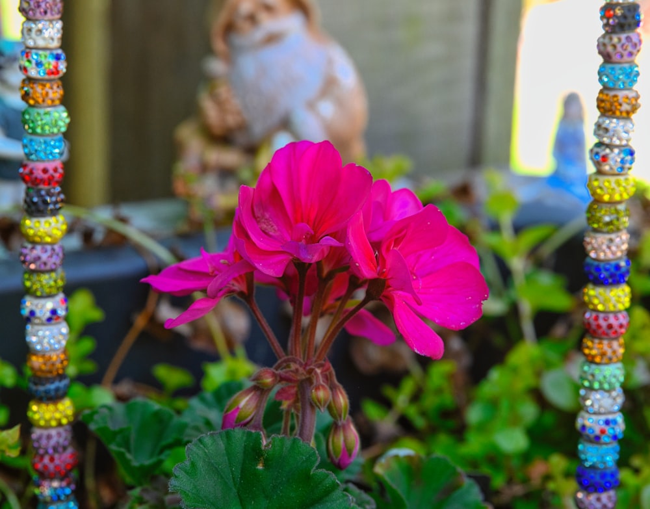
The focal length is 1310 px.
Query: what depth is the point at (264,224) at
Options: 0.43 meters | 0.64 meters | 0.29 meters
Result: 0.29 meters
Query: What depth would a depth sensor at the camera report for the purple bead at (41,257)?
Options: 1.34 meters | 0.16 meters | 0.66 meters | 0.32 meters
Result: 0.32 meters
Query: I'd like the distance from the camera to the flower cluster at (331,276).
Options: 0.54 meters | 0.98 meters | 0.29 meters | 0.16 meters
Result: 0.29 meters
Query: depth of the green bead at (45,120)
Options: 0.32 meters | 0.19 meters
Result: 0.32 meters
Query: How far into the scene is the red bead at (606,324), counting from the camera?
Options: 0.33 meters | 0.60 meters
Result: 0.33 meters
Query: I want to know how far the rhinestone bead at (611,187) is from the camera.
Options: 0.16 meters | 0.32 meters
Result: 0.32 meters
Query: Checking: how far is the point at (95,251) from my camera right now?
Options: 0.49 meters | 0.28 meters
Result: 0.49 meters
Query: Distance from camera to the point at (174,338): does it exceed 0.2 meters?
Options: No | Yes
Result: Yes
